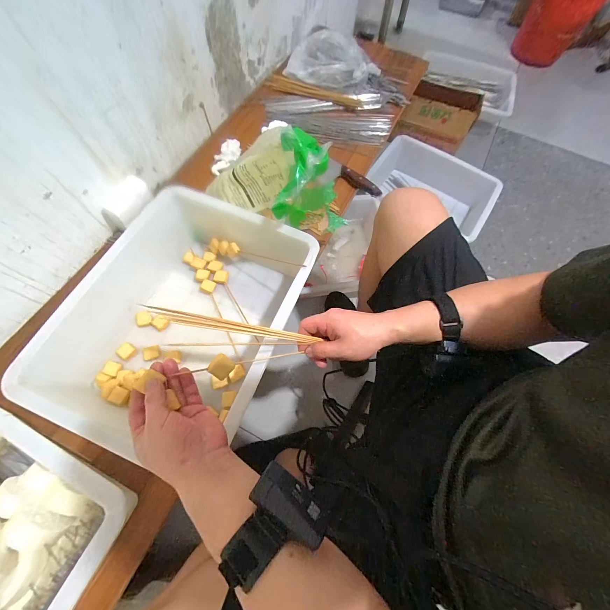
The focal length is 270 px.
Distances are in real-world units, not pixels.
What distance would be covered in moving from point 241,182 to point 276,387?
1.769 ft

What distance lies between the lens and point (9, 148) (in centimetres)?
39.9

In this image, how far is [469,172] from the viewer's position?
0.985m

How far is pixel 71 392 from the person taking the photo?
0.419 metres

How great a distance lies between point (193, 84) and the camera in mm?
616

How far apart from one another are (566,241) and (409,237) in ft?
3.382

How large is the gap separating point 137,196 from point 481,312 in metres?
0.681

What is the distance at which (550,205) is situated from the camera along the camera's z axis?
1.097 meters

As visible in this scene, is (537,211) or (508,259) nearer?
(508,259)

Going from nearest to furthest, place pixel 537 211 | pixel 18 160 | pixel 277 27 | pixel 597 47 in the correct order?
pixel 18 160 < pixel 277 27 < pixel 537 211 < pixel 597 47

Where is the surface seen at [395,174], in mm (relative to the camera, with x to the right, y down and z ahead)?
(360, -521, 1083)

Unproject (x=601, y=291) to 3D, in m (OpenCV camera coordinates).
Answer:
(0.349, -0.016, 0.320)

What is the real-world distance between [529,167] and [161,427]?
1.629 m

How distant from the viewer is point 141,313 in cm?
51.6

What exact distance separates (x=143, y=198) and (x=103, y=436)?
483 mm

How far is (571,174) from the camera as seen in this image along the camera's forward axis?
1.170 meters

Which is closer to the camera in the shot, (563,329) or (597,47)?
(563,329)

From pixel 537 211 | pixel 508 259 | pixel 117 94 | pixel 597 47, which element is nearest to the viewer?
pixel 117 94

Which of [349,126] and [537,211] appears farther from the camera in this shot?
[537,211]

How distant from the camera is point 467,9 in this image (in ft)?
5.265

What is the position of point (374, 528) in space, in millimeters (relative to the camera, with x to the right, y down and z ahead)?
(88, 282, 342)

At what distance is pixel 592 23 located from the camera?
1469 millimetres

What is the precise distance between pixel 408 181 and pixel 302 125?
0.532 metres
